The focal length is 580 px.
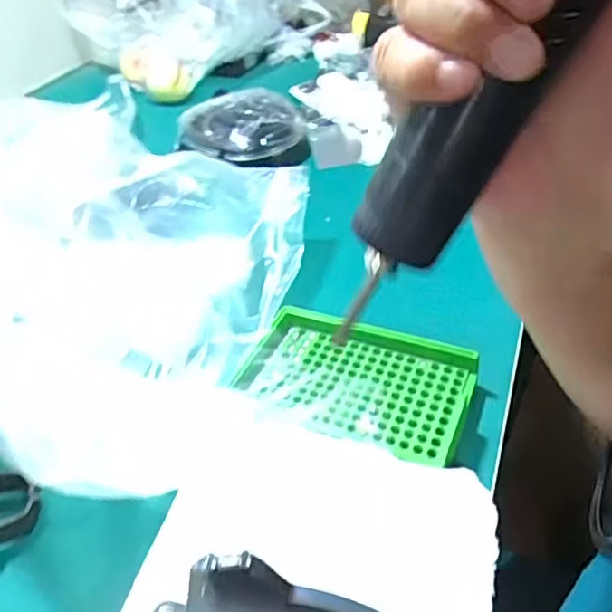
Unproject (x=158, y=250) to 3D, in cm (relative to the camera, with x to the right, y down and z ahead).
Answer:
(-11.5, -4.3, 44.9)

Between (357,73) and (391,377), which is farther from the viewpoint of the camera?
(357,73)

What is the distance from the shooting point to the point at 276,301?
0.437m

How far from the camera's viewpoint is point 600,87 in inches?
6.64

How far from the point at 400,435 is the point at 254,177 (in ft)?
0.802

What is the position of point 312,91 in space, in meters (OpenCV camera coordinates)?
(0.009, -0.286, 0.768)

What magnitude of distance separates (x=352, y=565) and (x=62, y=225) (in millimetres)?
360

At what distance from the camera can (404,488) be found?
0.295 metres

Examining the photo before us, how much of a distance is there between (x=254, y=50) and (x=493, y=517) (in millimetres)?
771

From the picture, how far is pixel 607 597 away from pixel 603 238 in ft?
0.480

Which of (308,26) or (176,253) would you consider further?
(308,26)

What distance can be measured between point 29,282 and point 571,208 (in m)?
0.432

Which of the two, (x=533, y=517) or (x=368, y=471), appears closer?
(x=368, y=471)

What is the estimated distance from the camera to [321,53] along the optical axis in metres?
0.886

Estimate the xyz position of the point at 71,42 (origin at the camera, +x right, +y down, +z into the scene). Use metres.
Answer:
(-0.376, -0.424, 0.924)

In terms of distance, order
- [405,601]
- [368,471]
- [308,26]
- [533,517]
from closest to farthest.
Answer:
1. [405,601]
2. [368,471]
3. [533,517]
4. [308,26]

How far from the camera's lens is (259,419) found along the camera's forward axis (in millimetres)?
351

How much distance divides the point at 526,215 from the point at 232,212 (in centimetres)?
25.6

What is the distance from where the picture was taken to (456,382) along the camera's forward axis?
353 mm

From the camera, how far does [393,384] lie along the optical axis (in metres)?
0.357

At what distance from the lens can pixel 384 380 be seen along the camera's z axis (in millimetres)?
360

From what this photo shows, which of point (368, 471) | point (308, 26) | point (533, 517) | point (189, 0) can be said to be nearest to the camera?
point (368, 471)

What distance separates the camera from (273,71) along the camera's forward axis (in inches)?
34.94
